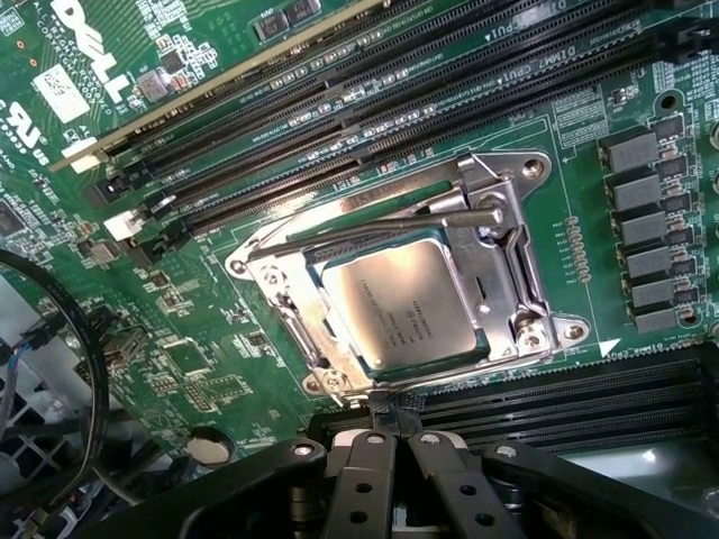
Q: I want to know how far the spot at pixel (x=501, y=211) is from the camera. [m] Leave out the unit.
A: 0.12
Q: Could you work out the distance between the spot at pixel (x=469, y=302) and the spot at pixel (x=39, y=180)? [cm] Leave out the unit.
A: 14
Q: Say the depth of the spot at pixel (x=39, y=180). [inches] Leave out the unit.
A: 6
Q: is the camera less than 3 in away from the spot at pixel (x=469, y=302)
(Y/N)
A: N.
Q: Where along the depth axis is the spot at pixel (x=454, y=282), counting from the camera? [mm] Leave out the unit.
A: 130
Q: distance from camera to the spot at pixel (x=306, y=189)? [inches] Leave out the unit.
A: 5
